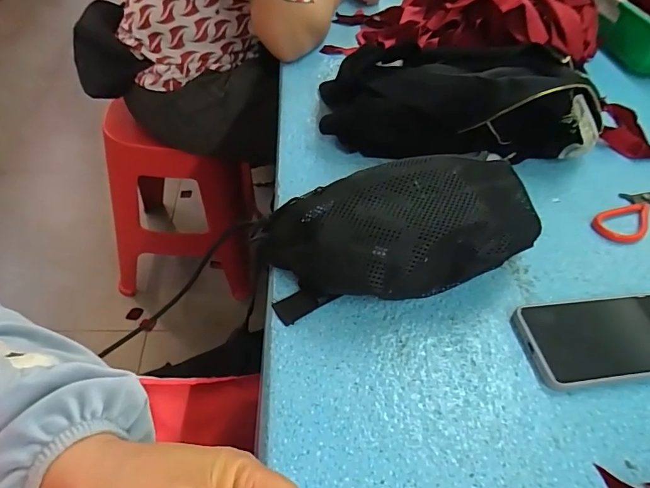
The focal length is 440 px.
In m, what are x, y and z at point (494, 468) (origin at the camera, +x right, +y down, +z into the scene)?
(0.120, 0.159, 0.312)

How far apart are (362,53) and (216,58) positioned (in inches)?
12.66

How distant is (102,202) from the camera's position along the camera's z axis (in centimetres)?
153.2

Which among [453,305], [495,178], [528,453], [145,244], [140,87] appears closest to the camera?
[528,453]

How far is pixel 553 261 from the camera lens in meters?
0.45

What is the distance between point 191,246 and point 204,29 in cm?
48.6

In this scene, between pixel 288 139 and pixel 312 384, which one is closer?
pixel 312 384

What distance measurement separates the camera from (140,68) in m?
0.76

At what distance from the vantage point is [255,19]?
2.097 feet

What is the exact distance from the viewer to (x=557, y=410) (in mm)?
345

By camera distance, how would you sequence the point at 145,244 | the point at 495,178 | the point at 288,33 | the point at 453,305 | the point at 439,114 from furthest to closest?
the point at 145,244 → the point at 288,33 → the point at 439,114 → the point at 495,178 → the point at 453,305

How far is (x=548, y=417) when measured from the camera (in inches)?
13.40

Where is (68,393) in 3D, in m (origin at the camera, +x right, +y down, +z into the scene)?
(-0.131, 0.076, 0.225)

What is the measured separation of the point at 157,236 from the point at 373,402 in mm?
810

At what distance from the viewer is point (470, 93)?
49.6cm

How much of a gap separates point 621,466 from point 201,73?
2.495 ft

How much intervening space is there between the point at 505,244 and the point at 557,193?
0.22 metres

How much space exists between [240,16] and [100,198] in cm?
104.9

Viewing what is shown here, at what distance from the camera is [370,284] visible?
0.35 m

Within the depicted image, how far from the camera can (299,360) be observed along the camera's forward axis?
353 mm

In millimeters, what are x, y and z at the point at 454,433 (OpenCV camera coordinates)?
(96, 140, 326)

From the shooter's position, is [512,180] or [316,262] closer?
[316,262]

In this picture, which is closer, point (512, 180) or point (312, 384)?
point (312, 384)
